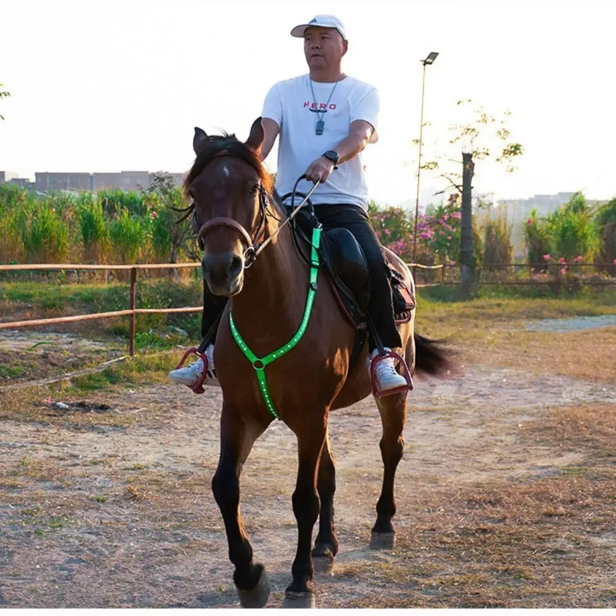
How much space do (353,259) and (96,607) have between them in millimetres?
2211

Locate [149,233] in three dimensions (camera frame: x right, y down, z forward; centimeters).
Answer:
(-340, -160, 1944)

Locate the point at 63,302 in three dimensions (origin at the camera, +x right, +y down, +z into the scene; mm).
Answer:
(-3775, -81, 14000)

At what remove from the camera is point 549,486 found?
21.5ft

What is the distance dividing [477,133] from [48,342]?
17.4 meters

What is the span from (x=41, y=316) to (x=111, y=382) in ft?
11.1

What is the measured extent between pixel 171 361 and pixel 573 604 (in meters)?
7.93

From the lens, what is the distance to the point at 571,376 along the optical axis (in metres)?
11.7

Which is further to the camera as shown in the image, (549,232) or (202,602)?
(549,232)

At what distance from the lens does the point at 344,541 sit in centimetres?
566

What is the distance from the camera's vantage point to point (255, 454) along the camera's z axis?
7879 mm

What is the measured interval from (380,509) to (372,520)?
0.43 metres

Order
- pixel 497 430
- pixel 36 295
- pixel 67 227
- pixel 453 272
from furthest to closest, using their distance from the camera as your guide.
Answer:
pixel 453 272, pixel 67 227, pixel 36 295, pixel 497 430

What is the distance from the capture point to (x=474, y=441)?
27.5ft

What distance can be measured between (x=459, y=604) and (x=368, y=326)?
1.59m

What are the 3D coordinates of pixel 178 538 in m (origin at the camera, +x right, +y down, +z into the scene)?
(-0.78, 1.39, 5.47)

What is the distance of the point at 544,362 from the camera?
13.0 m

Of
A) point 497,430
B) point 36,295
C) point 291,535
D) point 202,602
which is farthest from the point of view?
point 36,295

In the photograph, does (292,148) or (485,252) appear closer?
(292,148)

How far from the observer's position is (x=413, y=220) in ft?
100

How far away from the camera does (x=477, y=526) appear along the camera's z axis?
5711 millimetres

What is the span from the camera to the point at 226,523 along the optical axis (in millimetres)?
4492

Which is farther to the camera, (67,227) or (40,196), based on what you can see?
(40,196)
